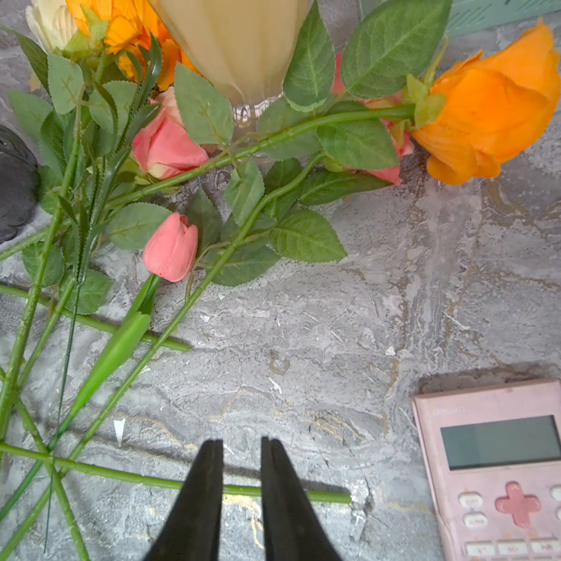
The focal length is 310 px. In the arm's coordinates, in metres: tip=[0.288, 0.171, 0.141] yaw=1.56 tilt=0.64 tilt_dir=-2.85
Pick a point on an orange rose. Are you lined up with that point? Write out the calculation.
Orange rose: pixel (493, 102)
Spot straight below the gripper: (285, 380)
Error right in the picture ≈ 0.111 m
Error up in the picture ≈ 0.142 m
Picture right, in the arm's axes = (cos(yaw), sin(yaw)) = (cos(1.56), sin(1.56)) = (0.011, 1.000)
Picture up, in the arm's axes = (-sin(yaw), cos(yaw)) = (-1.000, 0.011)
Move = error right × picture right + error up × picture up = 0.111 × (0.011, 1.000) + 0.142 × (-1.000, 0.011) = (-0.141, 0.113) m
New position = tip + move = (0.288, 0.171) + (-0.141, 0.113) = (0.147, 0.284) m
Length of the move = √((-0.141)² + 0.113²) = 0.181 m
Lined up (within 0.02 m)? 0.181 ≥ 0.02, so no
